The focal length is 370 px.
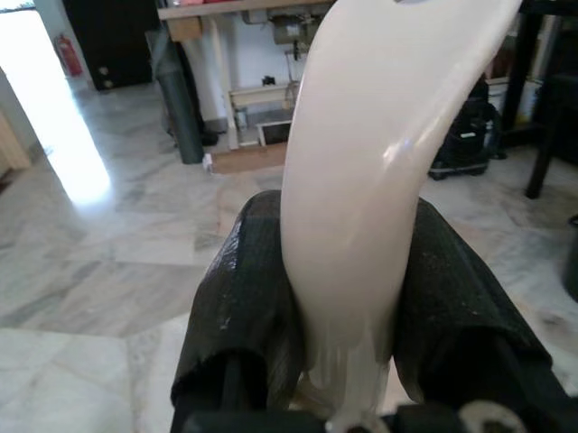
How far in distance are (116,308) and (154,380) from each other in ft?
0.962

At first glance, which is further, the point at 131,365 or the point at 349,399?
the point at 131,365

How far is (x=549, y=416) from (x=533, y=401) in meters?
0.029

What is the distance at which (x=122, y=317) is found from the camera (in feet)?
3.437

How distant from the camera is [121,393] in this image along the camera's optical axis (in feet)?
2.854

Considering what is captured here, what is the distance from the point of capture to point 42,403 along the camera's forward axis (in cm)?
86.7

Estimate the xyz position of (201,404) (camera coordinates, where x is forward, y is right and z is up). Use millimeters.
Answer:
(87, -21, -47)

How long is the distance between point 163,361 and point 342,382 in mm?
978

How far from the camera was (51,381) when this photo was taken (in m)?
0.908

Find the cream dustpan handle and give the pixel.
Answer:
(379,162)

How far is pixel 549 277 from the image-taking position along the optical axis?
3.329 ft

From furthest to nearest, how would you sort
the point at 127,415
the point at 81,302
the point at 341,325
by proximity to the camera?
the point at 81,302
the point at 127,415
the point at 341,325

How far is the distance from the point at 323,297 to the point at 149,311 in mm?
1110

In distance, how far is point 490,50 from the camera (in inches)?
3.46

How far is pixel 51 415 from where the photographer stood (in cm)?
84.4

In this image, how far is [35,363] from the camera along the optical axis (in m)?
0.952

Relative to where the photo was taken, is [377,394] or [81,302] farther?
[81,302]

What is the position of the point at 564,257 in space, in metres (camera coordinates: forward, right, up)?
(1.074, 0.816, -0.141)
